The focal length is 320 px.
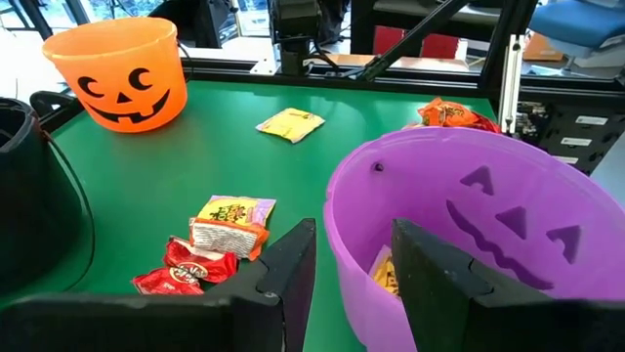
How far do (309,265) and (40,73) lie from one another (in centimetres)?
367.0

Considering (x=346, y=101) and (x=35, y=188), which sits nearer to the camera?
(x=35, y=188)

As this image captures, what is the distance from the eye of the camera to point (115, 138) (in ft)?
1.62

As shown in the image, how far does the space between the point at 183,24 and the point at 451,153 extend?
7.598 ft

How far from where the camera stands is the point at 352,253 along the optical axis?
0.880 ft

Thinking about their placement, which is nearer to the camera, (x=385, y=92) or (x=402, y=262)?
(x=402, y=262)

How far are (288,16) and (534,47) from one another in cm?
262.8

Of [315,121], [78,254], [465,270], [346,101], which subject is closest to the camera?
[465,270]

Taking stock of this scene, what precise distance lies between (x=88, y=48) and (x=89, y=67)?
0.12m

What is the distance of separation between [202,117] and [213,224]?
10.69 inches

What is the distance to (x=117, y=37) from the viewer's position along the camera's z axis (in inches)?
20.25

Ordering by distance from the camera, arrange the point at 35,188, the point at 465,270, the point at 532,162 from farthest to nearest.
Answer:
the point at 35,188 > the point at 532,162 > the point at 465,270

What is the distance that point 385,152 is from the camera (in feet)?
0.84

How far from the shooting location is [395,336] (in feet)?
0.56

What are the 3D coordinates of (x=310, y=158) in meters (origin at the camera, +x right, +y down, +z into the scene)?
(-0.007, -0.028, 0.443)

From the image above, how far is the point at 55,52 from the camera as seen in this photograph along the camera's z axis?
0.44m

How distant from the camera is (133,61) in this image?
42.0 centimetres

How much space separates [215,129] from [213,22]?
1870 millimetres

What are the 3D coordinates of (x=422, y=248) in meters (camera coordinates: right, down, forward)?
(0.027, 0.018, 0.080)

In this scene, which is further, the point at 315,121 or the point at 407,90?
the point at 407,90

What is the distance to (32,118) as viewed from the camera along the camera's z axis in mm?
280

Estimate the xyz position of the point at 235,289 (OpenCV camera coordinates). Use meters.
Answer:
(-0.015, 0.021, 0.061)

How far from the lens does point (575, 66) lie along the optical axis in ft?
6.65
